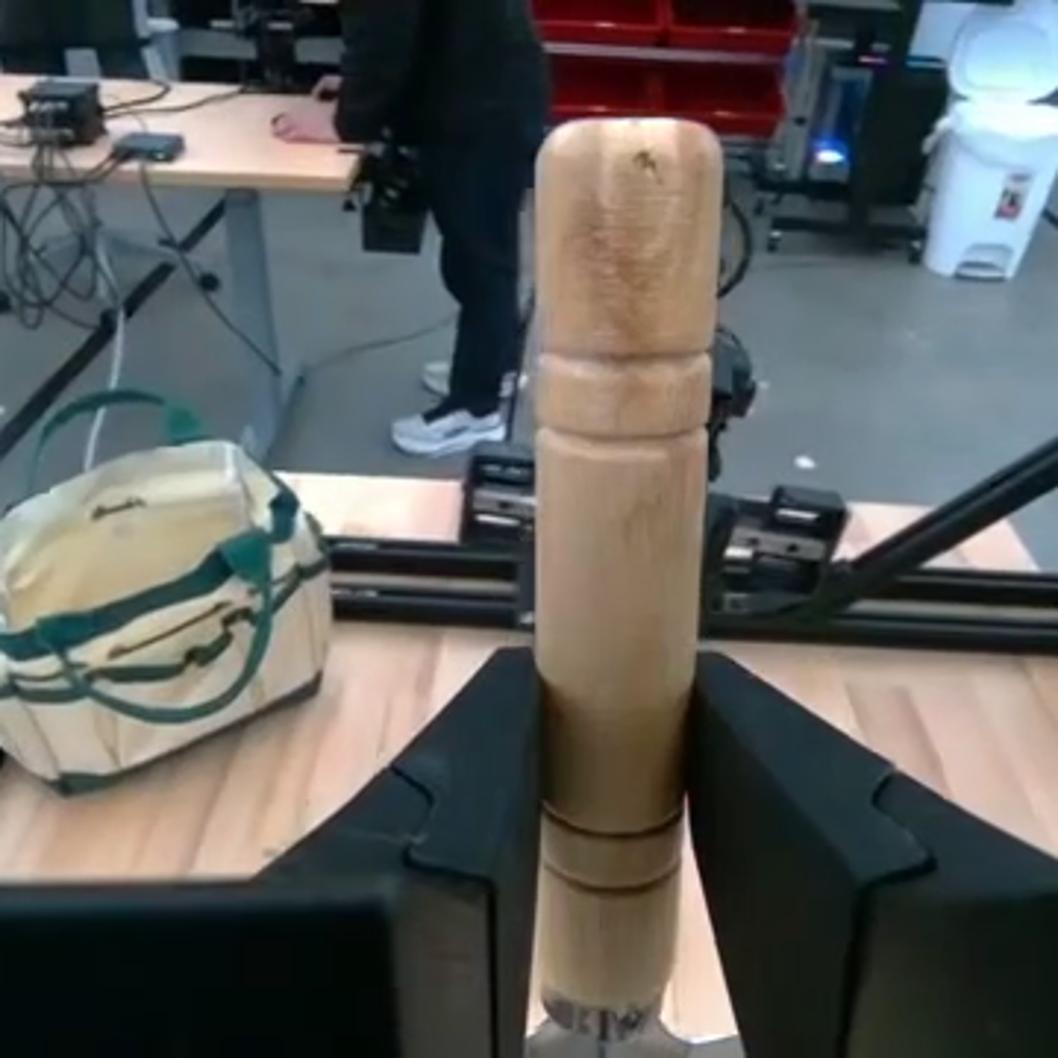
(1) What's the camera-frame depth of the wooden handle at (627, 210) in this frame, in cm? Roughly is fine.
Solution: 8 centimetres
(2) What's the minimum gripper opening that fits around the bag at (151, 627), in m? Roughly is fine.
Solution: 0.18 metres
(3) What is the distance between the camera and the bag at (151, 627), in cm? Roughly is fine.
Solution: 49 centimetres
